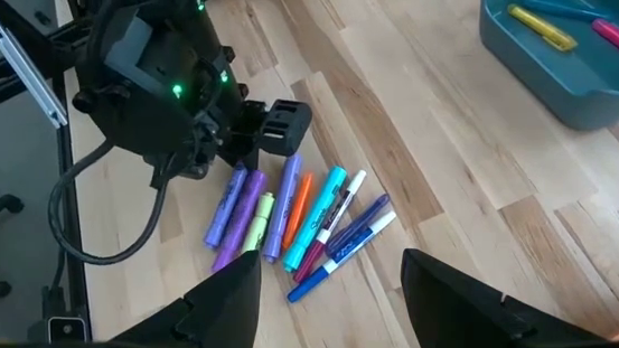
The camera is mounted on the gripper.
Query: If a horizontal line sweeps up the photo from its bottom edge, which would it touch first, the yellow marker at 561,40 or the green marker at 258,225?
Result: the green marker
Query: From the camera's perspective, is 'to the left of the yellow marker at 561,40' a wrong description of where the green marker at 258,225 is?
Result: no
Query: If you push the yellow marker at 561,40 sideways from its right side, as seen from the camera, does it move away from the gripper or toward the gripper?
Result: toward the gripper
